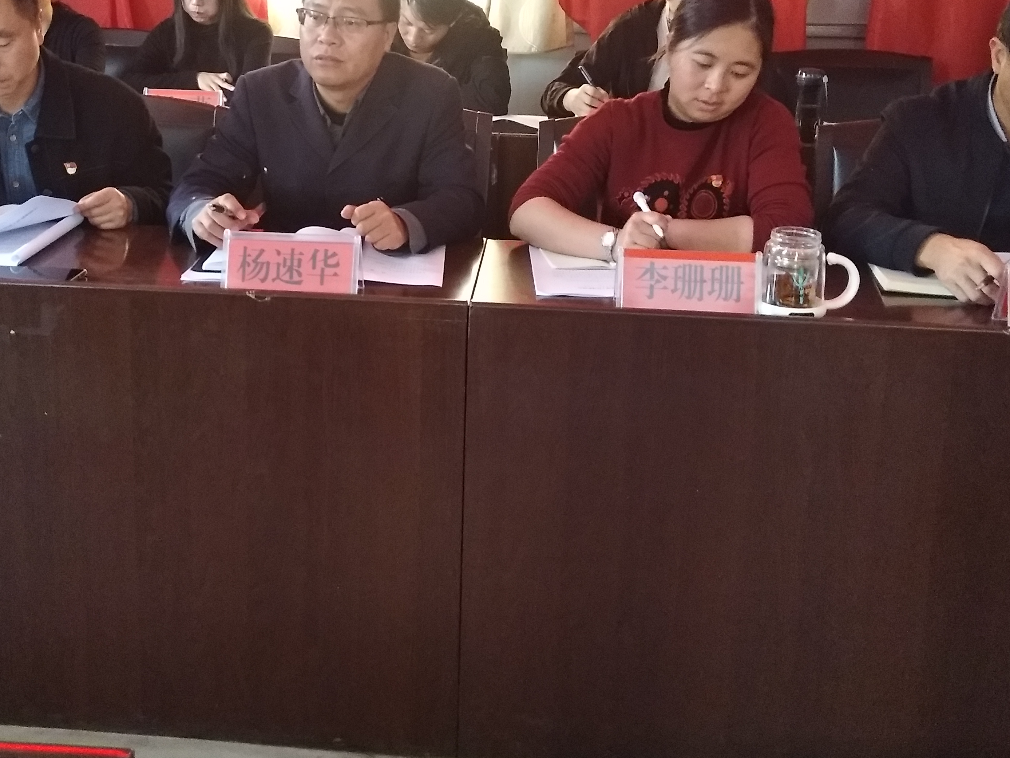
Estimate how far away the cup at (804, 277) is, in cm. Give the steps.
Endpoints: (756, 271), (858, 271)
True span ≈ 14.7 cm
Apparent span = 858 - 756 = 102 px
Focal length ≈ 1260 px
Depth = focal length · true span / apparent span = 1260 · 14.7 / 102 = 181.6 cm
